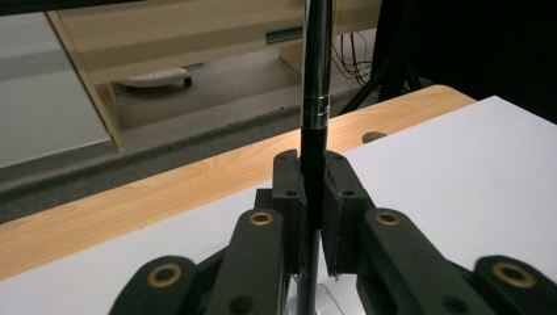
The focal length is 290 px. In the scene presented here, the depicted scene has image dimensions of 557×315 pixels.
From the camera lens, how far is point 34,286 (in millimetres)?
258

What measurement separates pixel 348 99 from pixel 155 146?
1110mm

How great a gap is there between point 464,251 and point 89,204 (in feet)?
1.40

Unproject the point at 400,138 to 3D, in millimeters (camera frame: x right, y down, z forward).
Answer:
(177, -28, 416)

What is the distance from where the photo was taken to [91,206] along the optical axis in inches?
13.74

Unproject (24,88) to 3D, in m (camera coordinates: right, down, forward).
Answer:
(-0.919, -0.248, 1.020)

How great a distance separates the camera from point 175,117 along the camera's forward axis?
1.55 metres

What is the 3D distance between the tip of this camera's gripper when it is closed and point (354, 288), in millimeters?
189

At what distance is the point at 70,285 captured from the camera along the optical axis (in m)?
0.26

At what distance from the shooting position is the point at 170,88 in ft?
5.86

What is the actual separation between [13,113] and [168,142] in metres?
0.57

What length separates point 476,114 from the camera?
1.505 ft

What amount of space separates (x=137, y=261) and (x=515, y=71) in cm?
142.2

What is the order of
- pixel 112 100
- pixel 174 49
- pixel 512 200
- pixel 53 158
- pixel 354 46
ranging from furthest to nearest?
1. pixel 354 46
2. pixel 112 100
3. pixel 53 158
4. pixel 174 49
5. pixel 512 200

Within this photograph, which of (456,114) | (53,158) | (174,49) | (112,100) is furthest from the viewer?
(112,100)

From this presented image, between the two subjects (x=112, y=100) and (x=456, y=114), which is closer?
(x=456, y=114)

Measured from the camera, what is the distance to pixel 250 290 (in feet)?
0.16

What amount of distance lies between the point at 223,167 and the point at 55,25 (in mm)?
1006

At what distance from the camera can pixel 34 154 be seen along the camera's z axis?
1.18m

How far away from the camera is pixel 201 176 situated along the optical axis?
1.266 ft

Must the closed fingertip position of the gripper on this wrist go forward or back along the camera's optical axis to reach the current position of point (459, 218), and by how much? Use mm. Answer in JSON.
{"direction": "forward", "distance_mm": 197}

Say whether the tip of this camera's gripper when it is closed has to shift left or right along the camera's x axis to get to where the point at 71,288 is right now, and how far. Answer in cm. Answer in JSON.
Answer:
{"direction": "left", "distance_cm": 19.8}

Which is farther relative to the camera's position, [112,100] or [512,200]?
[112,100]

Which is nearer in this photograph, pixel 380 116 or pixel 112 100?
pixel 380 116

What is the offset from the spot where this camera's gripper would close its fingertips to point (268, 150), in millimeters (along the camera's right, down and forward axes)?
(-25, -18, 314)

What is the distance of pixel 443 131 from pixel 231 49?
113.5 centimetres

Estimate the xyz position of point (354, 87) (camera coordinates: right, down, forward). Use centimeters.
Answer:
(47.7, -44.7, 181.2)
